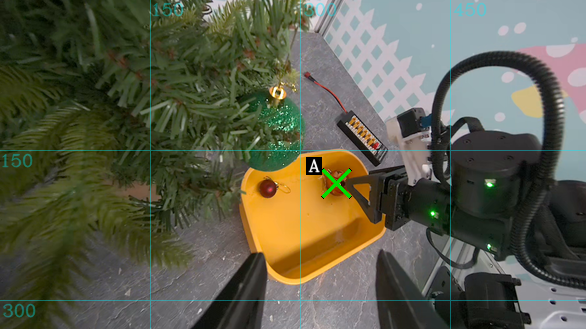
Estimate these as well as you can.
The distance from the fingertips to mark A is 33.0 centimeters.
